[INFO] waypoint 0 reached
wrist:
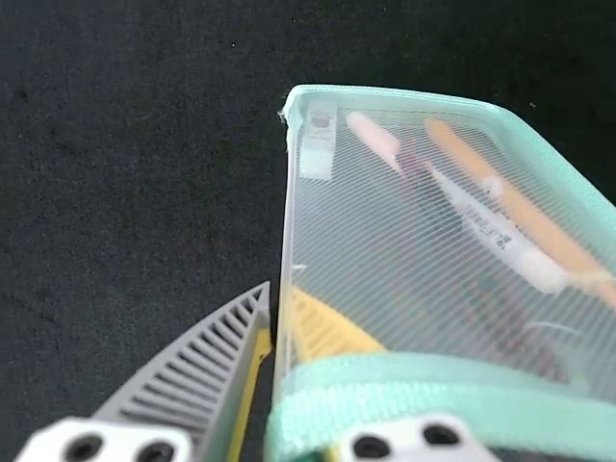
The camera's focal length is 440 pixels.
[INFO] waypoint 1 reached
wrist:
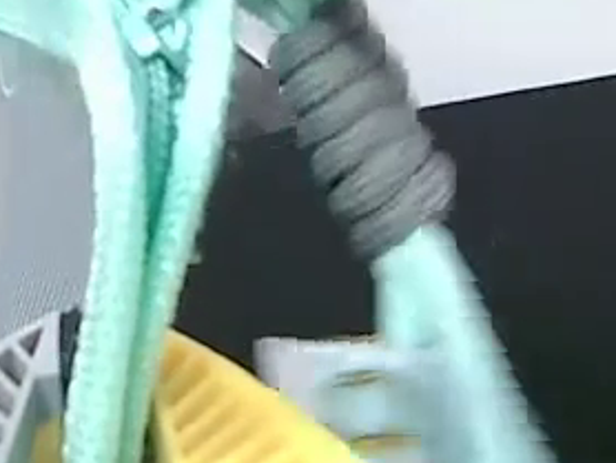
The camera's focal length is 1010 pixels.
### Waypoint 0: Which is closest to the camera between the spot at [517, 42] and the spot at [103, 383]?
spot at [517, 42]

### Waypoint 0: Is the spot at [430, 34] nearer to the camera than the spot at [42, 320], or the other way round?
spot at [430, 34]

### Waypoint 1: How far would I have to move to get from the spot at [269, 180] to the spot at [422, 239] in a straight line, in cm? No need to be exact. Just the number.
38

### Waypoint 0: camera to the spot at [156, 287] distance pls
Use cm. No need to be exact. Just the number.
26

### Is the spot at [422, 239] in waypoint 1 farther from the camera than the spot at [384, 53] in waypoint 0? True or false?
false

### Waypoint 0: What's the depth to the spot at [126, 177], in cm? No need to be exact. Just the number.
25

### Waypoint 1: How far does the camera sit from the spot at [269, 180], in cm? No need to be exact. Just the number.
52

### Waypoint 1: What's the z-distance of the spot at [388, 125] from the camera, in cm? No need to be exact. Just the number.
15

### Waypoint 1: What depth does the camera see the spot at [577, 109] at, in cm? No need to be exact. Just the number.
64

